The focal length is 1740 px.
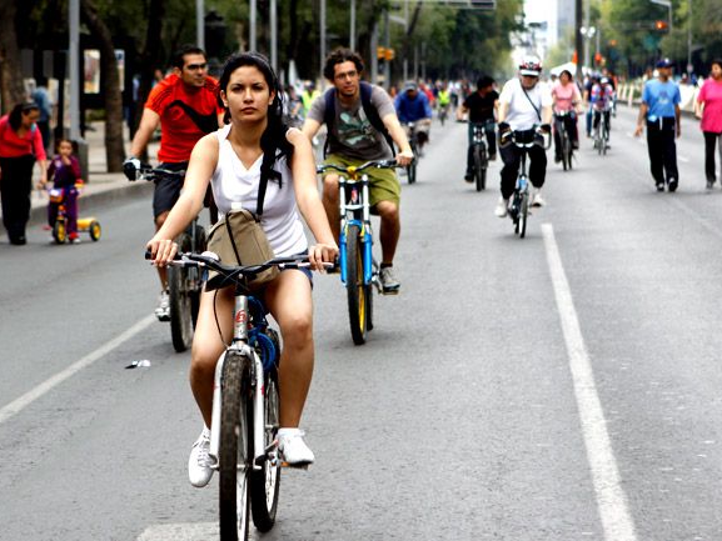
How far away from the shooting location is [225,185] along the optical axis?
6.10 metres

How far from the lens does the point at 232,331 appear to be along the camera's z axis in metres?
5.87

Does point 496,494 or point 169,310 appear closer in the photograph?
point 496,494

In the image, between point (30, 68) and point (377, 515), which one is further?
point (30, 68)

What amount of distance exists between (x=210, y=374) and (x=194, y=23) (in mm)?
60720

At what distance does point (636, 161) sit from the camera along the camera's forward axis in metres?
34.3

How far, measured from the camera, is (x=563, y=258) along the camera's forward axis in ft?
51.9

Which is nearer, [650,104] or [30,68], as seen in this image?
[650,104]

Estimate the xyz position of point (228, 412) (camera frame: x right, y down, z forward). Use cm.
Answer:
(-40, 43, 530)

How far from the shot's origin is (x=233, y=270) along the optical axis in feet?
18.5

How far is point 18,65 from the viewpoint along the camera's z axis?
90.8 feet

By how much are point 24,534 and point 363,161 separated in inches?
220

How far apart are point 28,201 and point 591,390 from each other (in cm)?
1159

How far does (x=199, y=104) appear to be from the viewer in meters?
11.3

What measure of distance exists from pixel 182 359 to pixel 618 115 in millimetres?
66971

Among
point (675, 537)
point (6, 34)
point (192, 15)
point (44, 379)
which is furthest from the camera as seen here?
point (192, 15)

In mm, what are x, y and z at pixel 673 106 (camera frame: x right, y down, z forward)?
(4203, -2202, 23398)

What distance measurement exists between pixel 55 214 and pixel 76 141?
30.1 feet

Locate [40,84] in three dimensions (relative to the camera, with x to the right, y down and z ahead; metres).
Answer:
(-7.11, -4.14, 38.61)

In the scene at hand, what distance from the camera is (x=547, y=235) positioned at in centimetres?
1825

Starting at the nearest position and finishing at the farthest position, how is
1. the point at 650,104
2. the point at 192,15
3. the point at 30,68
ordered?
the point at 650,104, the point at 30,68, the point at 192,15

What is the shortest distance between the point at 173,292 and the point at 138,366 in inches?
20.0

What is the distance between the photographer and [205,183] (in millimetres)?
6019
